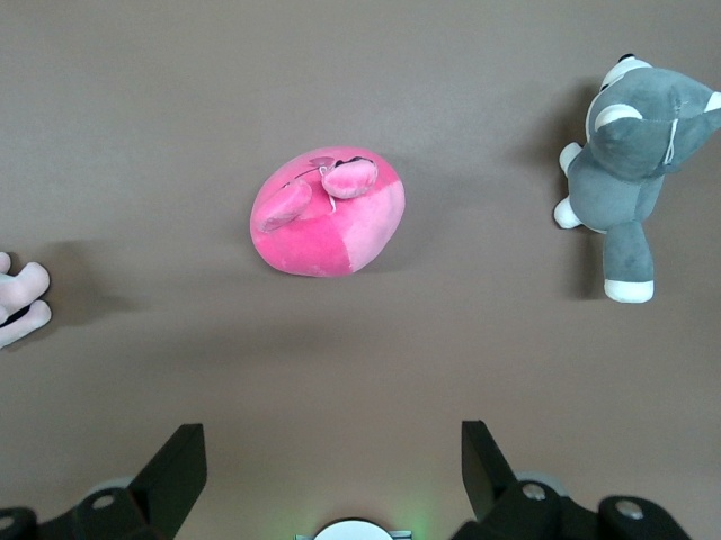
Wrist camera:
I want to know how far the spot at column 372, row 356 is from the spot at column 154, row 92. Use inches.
~18.1 in
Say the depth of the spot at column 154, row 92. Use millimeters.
~565 mm
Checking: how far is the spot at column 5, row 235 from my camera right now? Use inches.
~23.6 in
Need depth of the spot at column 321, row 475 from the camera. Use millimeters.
~663 mm
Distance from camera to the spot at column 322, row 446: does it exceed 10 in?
Yes
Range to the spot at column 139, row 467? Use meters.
~0.661 m
